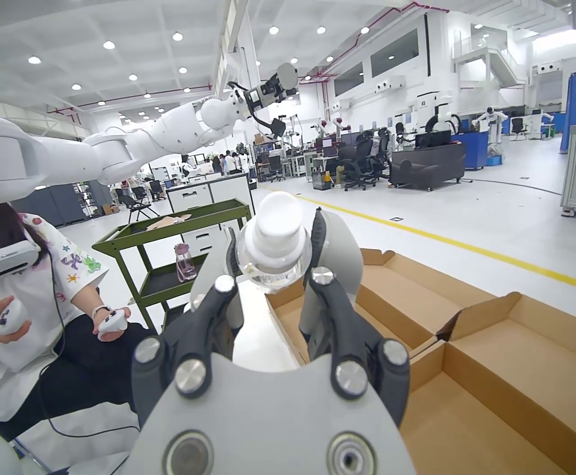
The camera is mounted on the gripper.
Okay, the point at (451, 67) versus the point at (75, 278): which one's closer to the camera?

the point at (75, 278)

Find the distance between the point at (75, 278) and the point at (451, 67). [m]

6.63 m

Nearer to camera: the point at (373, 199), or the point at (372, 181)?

the point at (373, 199)

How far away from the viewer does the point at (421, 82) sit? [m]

4.62 m

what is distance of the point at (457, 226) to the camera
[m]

2.03 m

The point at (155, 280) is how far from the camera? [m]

1.32 m

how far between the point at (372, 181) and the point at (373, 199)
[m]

1.27 m

